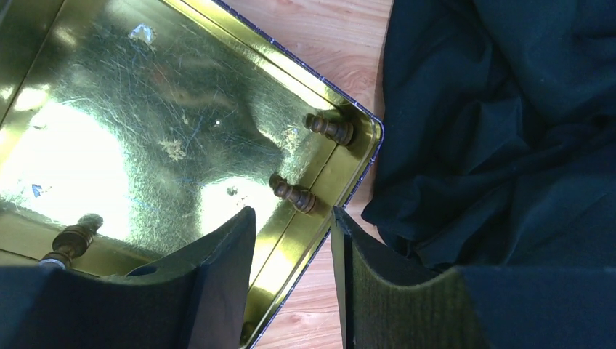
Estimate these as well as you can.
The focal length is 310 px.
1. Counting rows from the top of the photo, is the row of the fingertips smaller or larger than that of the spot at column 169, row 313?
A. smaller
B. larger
A.
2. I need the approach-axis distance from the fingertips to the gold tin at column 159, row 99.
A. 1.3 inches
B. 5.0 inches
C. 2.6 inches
C.
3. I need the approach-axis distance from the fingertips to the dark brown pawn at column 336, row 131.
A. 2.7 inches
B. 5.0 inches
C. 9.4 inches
A.
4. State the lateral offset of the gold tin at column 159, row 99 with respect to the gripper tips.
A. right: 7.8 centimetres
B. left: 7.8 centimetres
B.
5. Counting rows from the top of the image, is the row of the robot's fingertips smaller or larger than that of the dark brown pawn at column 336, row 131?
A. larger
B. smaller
A.
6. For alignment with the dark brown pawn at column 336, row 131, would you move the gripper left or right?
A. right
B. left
A.
